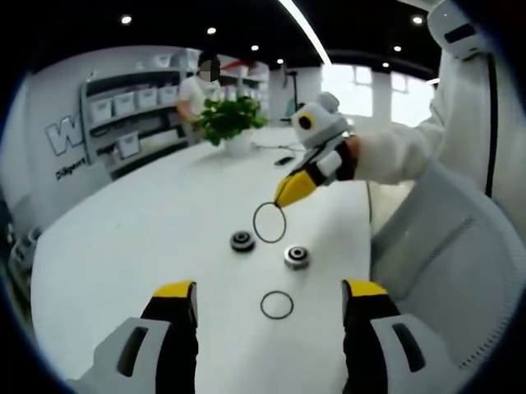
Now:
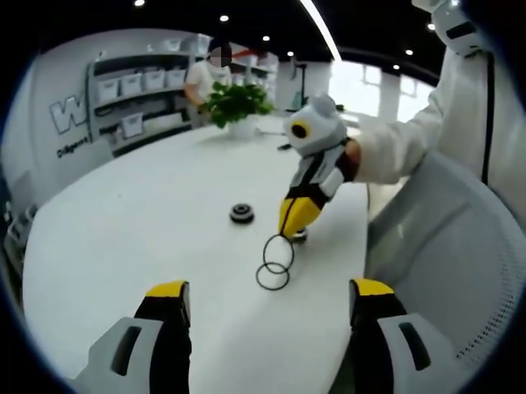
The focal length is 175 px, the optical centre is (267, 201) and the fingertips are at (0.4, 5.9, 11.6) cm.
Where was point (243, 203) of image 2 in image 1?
[243, 231]
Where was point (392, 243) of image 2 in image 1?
[396, 257]
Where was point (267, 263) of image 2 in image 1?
[271, 292]
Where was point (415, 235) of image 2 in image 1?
[418, 251]
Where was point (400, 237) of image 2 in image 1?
[404, 252]
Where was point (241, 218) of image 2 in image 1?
[242, 247]
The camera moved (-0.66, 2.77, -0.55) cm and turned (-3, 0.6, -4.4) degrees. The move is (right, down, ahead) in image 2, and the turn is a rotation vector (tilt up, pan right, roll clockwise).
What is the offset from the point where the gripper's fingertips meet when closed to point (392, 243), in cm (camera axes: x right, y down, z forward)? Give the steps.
Match in image 1: (396, 257)
Lens distortion: too large to triangulate
Depth by eye ≈ 22.8 cm
Right of the camera ≈ 20.7 cm
Down from the camera ≈ 6.9 cm
Offset = (right, down, depth) - fingertips = (20.7, 6.9, 22.8) - (0.4, 5.9, 11.6) = (20.3, 1.0, 11.2) cm
Would the fingertips close on that exact spot? no
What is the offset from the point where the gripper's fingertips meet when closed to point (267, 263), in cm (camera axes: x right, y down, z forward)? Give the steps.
Match in image 1: (271, 292)
Lens distortion: too large to triangulate
Depth by eye ≈ 23.2 cm
Right of the camera ≈ 0.1 cm
Down from the camera ≈ 8.5 cm
Offset = (right, down, depth) - fingertips = (0.1, 8.5, 23.2) - (0.4, 5.9, 11.6) = (-0.3, 2.6, 11.6) cm
Would the fingertips close on that exact spot? no
